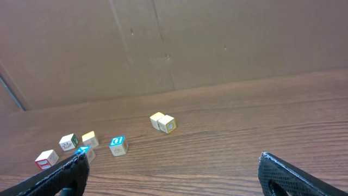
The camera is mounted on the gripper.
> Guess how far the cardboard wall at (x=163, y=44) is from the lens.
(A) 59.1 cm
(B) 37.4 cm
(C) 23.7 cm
A
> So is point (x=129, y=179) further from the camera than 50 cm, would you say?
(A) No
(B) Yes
A
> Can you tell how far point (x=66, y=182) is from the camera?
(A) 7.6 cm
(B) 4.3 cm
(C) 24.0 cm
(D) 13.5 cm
A
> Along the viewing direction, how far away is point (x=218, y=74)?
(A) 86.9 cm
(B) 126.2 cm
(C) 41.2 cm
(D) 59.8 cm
D
